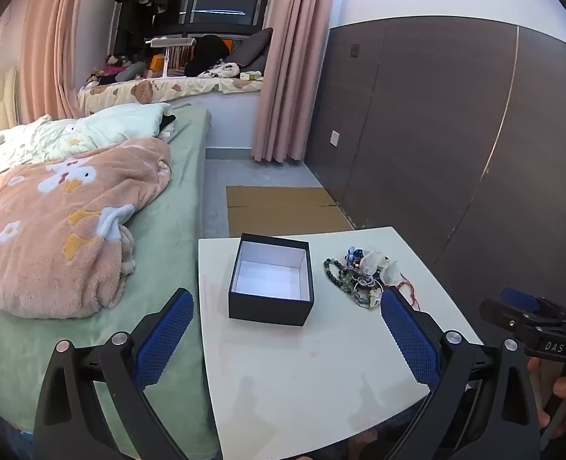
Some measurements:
Assess if the surface at (371, 358) is at a larger distance from the camera than the surface at (242, 167).
no
How much distance separates the camera from the surface at (357, 346)? No need to be exact. Reply in plain English.
The image puts the surface at (357, 346) at a depth of 0.29m.
What margin of depth does the surface at (309, 158) have over the surface at (310, 356)? No need to be exact. Reply in plain English.
The additional distance from the camera to the surface at (309, 158), beyond the surface at (310, 356), is 1.60m.
What's the depth to the surface at (209, 351)? No need to be exact. Reply in plain English.
The range from the camera to the surface at (209, 351) is 0.26m.
What's the camera depth reading for the surface at (230, 271)? No need to be exact. Reply in plain English.
The surface at (230, 271) lies at roughly 0.37m from the camera.
